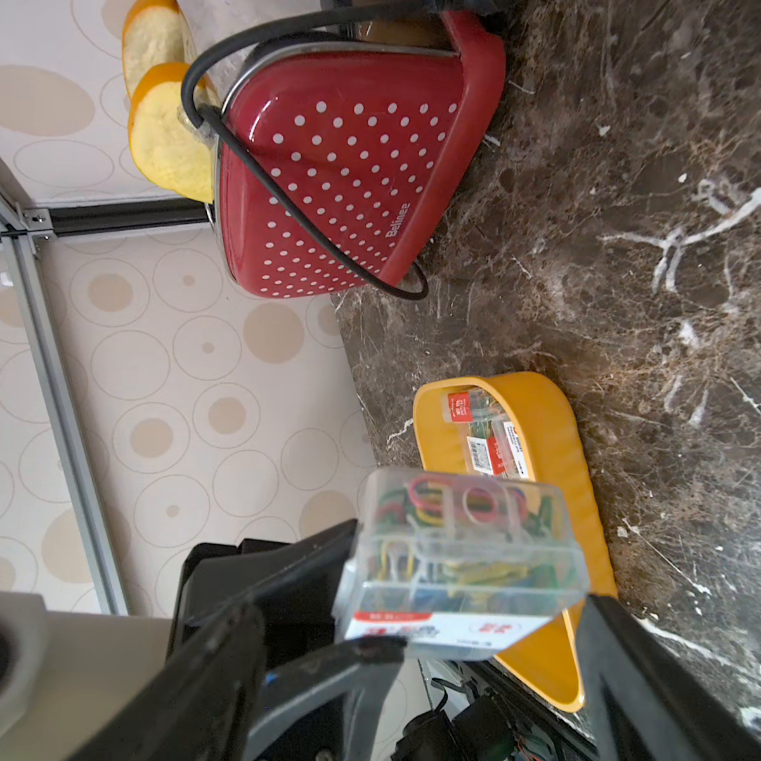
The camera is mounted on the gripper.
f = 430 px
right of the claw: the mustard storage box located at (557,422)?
Yes
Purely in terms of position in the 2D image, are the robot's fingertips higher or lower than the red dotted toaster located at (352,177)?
The robot's fingertips are lower in the 2D image.
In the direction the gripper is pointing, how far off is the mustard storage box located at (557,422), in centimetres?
Something like 19.8 centimetres.
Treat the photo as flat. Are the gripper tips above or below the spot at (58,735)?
In the photo, the gripper tips are above the spot at (58,735).
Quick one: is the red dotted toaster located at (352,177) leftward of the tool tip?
Yes
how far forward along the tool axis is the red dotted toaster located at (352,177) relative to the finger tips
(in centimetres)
About 27.5 centimetres along the axis.
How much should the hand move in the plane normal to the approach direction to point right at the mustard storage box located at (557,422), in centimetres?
It's 9.7 centimetres to the right and 7.5 centimetres down.
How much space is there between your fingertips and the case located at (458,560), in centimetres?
I estimate 1.7 centimetres.
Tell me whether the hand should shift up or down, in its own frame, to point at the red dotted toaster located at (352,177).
In the tool frame, pointing straight at the red dotted toaster located at (352,177) requires the gripper to move up.
